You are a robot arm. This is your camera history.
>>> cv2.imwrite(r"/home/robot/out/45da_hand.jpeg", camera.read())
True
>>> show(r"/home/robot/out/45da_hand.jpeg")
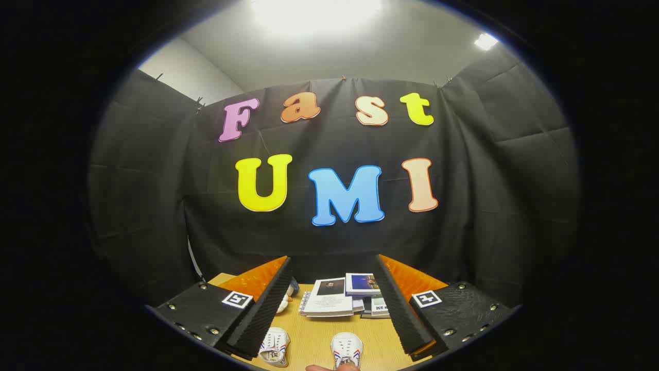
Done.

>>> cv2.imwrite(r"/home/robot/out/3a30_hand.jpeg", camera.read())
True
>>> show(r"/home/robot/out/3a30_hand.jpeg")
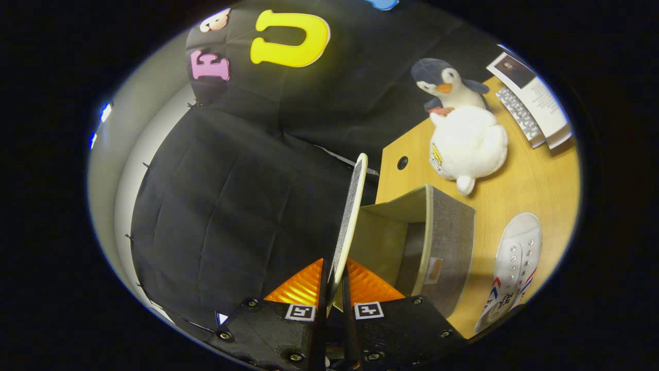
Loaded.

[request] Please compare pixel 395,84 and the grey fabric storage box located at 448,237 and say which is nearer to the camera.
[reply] The grey fabric storage box located at 448,237 is nearer.
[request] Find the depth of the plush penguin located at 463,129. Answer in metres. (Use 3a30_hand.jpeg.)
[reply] It's 0.227 metres away.
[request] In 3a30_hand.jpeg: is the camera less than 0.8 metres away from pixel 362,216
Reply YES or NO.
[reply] YES
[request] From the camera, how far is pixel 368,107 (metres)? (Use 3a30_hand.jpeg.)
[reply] The camera is 0.599 metres from pixel 368,107.
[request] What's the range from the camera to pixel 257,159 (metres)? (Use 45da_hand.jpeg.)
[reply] Its depth is about 0.849 metres.
